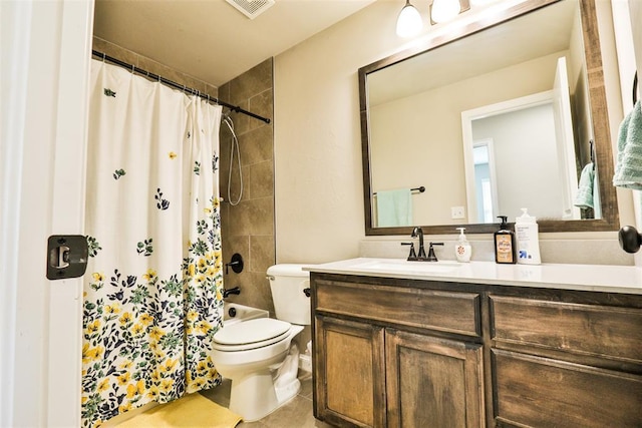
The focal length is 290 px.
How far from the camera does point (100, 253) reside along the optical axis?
150 centimetres

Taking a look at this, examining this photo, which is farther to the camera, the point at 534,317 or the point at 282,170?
the point at 282,170

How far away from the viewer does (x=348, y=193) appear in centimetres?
191

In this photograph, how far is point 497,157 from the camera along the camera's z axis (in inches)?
56.7

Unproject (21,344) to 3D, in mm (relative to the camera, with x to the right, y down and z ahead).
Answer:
(-378, 164, 371)

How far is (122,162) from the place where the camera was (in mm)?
1627

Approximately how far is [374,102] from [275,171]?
3.04 ft

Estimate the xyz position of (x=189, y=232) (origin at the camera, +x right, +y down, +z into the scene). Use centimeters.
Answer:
(-84, 11, 187)

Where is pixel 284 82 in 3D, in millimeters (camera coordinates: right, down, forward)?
(-286, -1028, 2301)

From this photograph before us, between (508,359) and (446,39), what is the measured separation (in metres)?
1.53

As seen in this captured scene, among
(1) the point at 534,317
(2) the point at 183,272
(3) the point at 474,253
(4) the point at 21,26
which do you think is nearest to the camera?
(4) the point at 21,26

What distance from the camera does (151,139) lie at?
5.83ft

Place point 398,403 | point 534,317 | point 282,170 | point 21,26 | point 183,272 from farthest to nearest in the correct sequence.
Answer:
point 282,170, point 183,272, point 398,403, point 534,317, point 21,26

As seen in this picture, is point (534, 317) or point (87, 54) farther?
point (534, 317)

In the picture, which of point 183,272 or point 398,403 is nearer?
point 398,403

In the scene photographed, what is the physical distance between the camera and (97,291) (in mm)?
1466

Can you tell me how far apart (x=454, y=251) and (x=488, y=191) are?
1.09 feet

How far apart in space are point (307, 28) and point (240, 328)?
2027mm

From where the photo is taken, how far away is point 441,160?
5.28 ft

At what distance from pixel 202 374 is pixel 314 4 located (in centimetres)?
239

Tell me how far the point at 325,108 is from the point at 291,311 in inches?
54.8

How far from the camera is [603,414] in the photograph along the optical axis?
788mm

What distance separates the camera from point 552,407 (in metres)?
0.85
